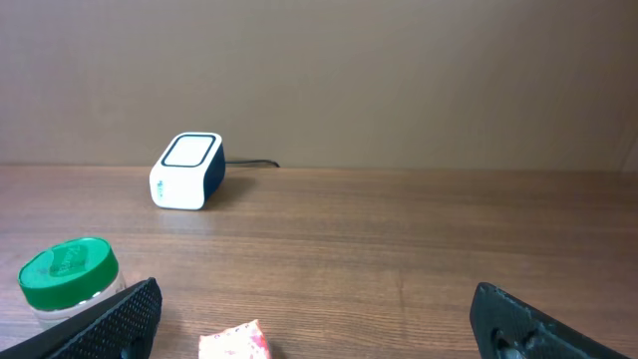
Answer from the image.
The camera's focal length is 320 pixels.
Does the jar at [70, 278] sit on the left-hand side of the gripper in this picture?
yes

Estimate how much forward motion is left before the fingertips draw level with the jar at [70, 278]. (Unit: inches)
4.8 in

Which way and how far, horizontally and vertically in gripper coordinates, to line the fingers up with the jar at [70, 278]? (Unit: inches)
7.6 in left, 4.1 in down

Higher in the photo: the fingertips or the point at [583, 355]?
the fingertips

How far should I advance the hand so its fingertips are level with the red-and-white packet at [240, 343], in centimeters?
10.5 cm

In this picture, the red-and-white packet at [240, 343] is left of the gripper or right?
left

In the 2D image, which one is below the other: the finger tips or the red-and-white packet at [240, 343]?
the red-and-white packet at [240, 343]

